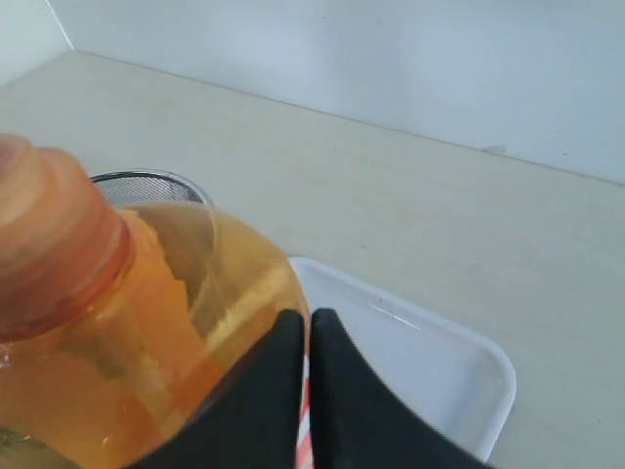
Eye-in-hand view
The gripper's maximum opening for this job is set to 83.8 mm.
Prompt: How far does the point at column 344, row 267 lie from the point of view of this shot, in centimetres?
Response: 37.9 centimeters

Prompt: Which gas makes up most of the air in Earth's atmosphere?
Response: Nitrogen makes up most of the air in Earth's atmosphere.

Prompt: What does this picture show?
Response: A close-up view of a pale surface with a translucent orange object, a mesh item, a white tray and dark gripper fingers at the bottom.

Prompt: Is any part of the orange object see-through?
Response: Yes, part of it is.

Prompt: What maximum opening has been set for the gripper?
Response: The maximum opening is set to 83.8 mm.

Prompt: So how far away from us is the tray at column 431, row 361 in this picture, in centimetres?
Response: 30.5 centimeters

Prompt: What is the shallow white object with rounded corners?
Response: It looks like a tray.

